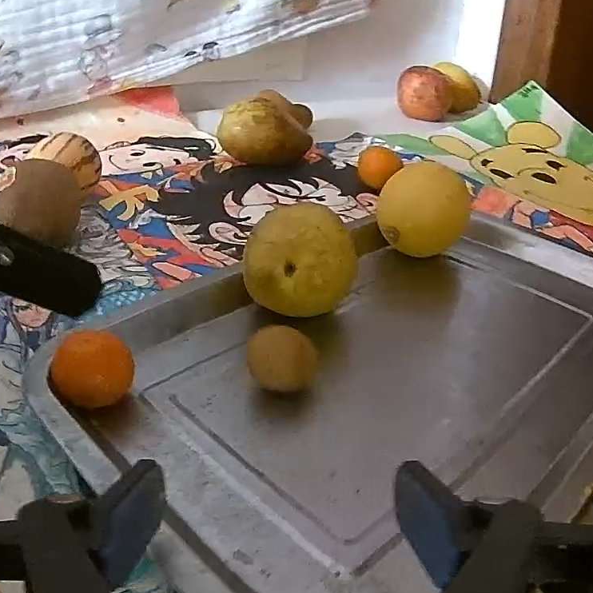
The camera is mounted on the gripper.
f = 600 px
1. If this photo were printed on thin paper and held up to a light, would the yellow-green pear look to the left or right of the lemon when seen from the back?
right
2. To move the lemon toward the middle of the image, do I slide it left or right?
left
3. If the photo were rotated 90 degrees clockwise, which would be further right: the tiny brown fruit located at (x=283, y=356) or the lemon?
the lemon
